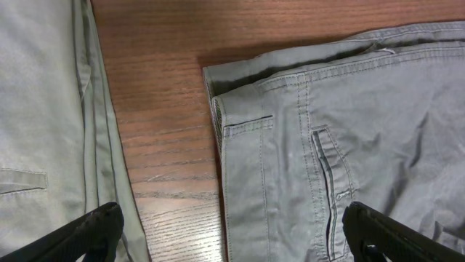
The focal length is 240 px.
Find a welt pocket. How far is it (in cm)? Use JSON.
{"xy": [18, 180], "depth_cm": 17.0}
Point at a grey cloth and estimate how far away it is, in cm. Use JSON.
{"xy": [338, 113], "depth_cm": 22.7}
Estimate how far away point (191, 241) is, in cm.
22.5
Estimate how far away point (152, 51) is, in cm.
20.7
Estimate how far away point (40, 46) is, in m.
0.165
